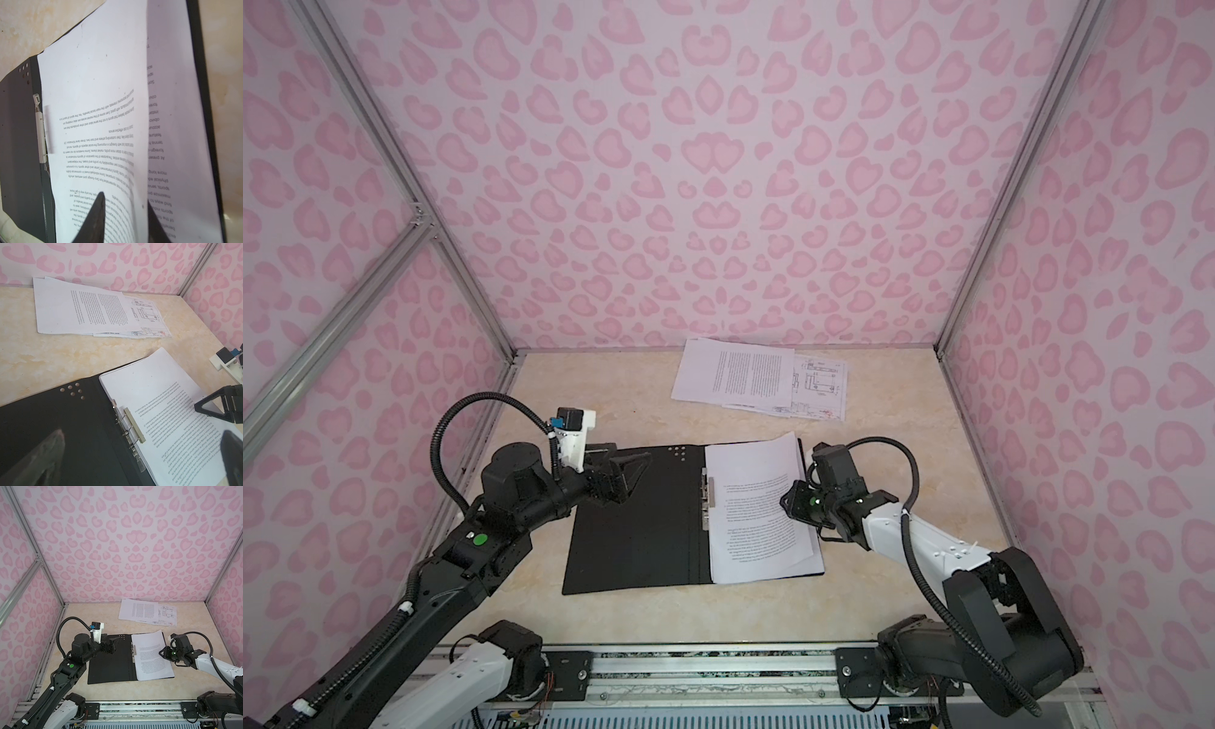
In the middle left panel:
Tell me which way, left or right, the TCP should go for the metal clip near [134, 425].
The metal clip near [134, 425]? left.
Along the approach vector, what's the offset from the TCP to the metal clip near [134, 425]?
0.158 m more.
